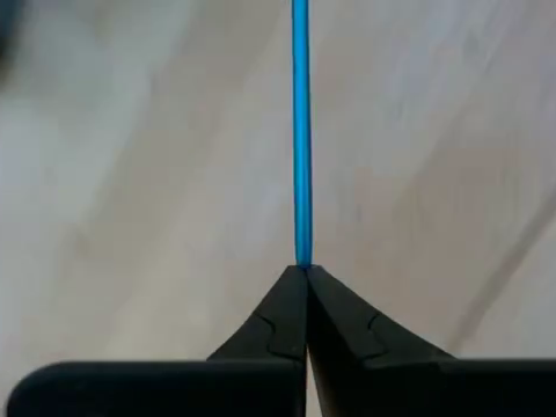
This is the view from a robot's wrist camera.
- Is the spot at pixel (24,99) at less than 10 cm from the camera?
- no
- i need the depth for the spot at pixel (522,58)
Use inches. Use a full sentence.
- Along the camera's viewing axis, the spot at pixel (522,58) is 6.1 in out.
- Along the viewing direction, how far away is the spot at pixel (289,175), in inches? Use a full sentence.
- Looking through the camera, the spot at pixel (289,175) is about 7.1 in away.
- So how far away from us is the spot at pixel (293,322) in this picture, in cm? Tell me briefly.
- The spot at pixel (293,322) sits 7.0 cm from the camera.
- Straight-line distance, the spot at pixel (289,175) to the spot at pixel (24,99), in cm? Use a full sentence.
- Taking depth into account, the spot at pixel (289,175) and the spot at pixel (24,99) are 17.1 cm apart.
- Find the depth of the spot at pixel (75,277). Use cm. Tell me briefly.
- The depth of the spot at pixel (75,277) is 21.0 cm.
